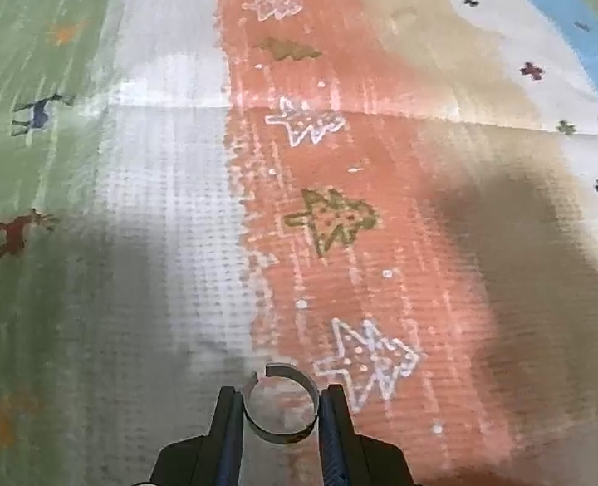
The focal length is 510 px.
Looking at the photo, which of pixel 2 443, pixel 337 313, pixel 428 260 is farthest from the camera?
pixel 428 260

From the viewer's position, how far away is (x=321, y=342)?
196mm

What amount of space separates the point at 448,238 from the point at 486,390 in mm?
77

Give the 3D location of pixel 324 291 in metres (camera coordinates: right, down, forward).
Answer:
(0.011, 0.020, 0.210)

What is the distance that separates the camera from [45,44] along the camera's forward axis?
0.28 meters

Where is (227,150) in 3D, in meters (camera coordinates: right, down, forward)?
(-0.035, -0.046, 0.248)

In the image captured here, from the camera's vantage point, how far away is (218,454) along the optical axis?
0.293ft

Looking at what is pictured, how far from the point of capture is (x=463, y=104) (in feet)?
1.01

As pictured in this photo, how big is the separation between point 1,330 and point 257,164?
0.14m

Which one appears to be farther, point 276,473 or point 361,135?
point 361,135

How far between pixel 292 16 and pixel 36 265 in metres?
0.24

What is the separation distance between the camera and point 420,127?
28.4 centimetres

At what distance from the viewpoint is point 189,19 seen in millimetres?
310

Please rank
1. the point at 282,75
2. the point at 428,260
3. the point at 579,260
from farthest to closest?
the point at 282,75
the point at 579,260
the point at 428,260

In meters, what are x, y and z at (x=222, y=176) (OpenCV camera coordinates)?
(-0.036, -0.031, 0.237)

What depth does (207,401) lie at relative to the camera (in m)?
0.17

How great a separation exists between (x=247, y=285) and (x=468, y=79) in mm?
227

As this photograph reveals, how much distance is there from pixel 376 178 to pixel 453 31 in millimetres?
196

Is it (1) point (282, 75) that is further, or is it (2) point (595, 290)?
(1) point (282, 75)

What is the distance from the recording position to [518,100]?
1.065 ft

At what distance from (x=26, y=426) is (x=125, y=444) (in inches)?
1.48

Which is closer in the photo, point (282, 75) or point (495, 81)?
point (282, 75)

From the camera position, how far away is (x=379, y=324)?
205mm
